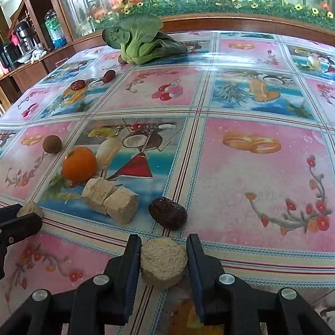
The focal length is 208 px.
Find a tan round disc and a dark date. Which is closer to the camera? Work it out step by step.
Tan round disc: pixel (163, 261), depth ≈ 10.7 cm
Dark date: pixel (167, 212), depth ≈ 13.0 cm
Comparison: 10.7 < 13.0
Answer: tan round disc
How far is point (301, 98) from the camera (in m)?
0.203
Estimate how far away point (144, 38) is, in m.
0.298
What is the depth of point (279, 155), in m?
0.157
